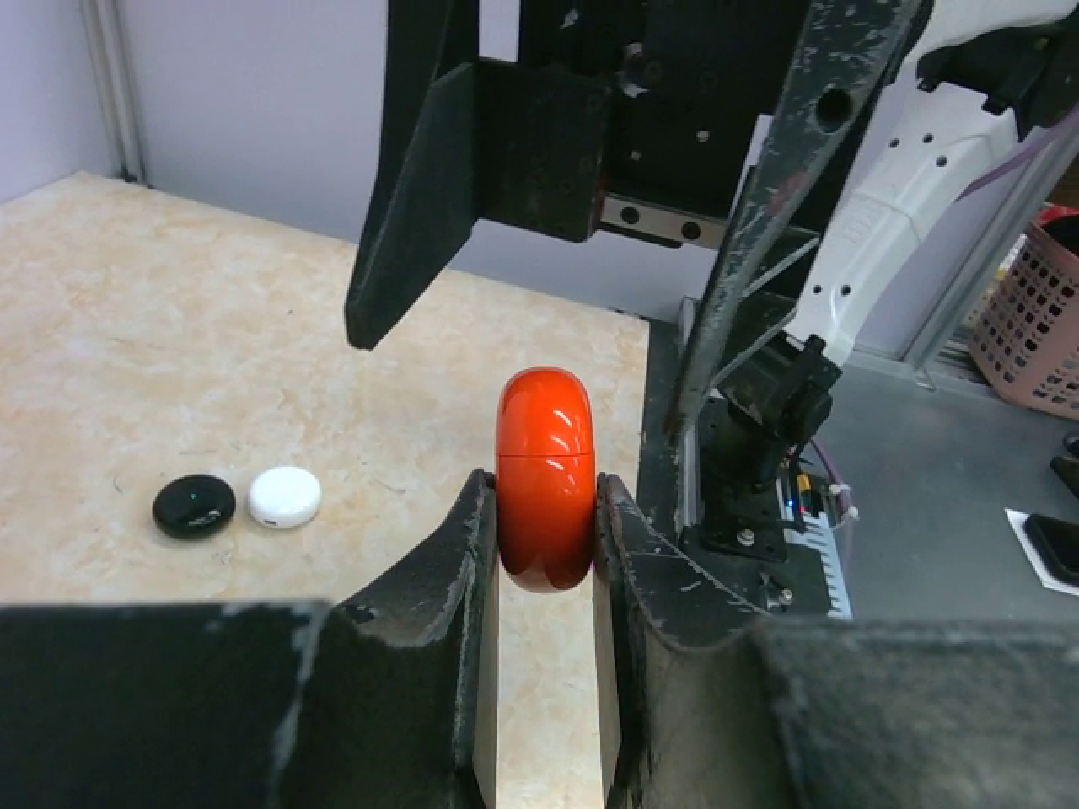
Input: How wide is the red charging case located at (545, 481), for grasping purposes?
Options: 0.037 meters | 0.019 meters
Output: 0.019 meters
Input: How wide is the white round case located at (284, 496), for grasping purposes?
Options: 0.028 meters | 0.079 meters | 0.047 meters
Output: 0.047 meters
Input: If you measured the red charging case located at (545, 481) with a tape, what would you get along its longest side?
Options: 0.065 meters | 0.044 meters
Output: 0.044 meters
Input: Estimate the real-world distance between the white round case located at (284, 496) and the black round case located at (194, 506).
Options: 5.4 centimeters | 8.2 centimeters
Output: 5.4 centimeters
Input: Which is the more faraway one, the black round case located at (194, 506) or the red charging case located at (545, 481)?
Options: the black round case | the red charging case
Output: the black round case
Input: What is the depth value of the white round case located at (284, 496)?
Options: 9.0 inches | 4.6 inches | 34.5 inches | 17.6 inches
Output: 17.6 inches
